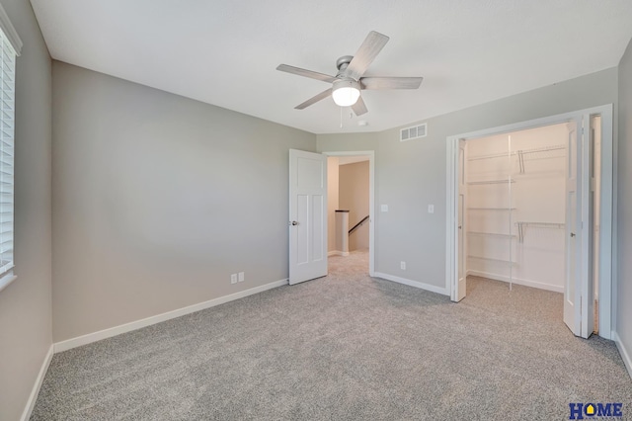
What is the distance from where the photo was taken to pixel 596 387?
5.60 feet

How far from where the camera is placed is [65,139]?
2.18m

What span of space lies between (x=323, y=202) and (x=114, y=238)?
2.78m

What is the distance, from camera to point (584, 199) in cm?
232

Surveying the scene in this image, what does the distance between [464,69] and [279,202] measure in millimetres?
2661

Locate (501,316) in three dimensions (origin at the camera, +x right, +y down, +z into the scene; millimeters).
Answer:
(1995, 1144, 2785)

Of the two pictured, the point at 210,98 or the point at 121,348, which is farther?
the point at 210,98

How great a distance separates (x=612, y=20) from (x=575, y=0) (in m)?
0.44

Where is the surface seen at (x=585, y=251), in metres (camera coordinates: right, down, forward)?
(2.44, 0.37, 2.34)

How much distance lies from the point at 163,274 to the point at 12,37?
209cm

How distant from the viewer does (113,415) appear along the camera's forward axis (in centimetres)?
152

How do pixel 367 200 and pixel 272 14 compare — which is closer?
pixel 272 14

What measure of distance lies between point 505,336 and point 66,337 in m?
3.86

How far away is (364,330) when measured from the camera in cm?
251

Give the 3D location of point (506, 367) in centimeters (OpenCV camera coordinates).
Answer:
(142, 117, 194)

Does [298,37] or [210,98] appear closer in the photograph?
[298,37]

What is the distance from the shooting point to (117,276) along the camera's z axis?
2.44m

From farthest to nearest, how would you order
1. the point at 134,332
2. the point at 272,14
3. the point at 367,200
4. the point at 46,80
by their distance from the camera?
the point at 367,200 > the point at 134,332 > the point at 46,80 > the point at 272,14

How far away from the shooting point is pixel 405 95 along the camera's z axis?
277 cm

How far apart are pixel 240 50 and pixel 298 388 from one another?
2.49m

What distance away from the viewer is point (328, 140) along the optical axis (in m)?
4.32

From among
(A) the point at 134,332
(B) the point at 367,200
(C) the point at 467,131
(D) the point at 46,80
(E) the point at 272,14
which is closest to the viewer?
(E) the point at 272,14

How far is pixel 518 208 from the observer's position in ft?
12.8
